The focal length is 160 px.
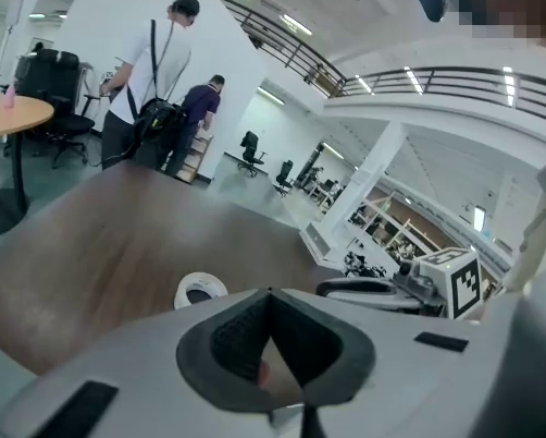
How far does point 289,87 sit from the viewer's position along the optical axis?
11.431 feet

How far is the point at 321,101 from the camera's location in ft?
12.59

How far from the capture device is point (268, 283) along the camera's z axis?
1.742 ft

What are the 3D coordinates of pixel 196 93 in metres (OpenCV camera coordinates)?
(-0.817, -1.344, 1.375)

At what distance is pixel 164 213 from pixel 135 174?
275mm

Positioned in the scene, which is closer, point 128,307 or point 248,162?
point 128,307

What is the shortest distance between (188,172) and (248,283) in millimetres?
2450

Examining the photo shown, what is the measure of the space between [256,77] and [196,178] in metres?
1.98

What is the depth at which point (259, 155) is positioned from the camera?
5225 millimetres

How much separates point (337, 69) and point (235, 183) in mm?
4407

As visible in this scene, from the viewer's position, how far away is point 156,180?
2.042 feet

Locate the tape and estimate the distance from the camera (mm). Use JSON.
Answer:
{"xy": [201, 288], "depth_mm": 359}

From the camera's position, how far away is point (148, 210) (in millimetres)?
469

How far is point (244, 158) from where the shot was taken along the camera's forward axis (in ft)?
15.93

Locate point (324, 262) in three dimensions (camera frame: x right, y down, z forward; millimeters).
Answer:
(272, 228, 839)

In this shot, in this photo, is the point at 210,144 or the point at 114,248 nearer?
the point at 114,248

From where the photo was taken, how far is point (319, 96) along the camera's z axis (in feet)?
12.28

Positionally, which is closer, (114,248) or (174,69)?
(114,248)
